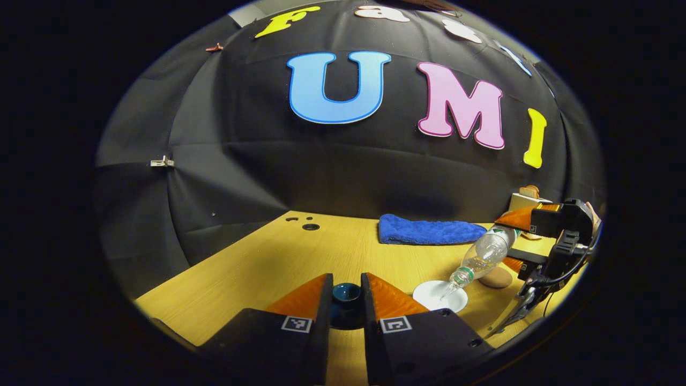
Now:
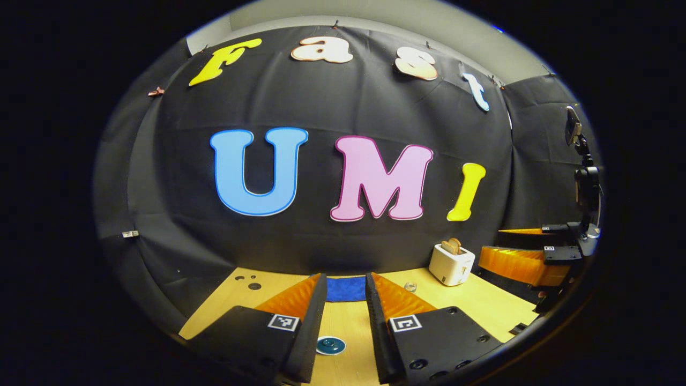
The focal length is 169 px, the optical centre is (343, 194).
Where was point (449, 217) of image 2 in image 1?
[525, 159]
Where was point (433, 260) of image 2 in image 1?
[511, 210]
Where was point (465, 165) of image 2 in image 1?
[529, 109]
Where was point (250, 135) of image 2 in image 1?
[333, 56]
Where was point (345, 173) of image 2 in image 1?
[431, 89]
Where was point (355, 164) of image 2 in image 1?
[438, 83]
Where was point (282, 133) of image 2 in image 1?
[366, 54]
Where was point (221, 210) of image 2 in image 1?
[287, 127]
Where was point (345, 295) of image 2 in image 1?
[431, 236]
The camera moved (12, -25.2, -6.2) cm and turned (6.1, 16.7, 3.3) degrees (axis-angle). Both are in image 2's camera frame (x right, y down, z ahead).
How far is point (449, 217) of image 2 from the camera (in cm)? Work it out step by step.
In image 1: (525, 159)
Lens distortion: too large to triangulate
Estimated depth: about 61.0 cm
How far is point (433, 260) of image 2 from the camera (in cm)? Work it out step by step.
In image 1: (511, 210)
Lens distortion: too large to triangulate
Estimated depth: about 65.2 cm
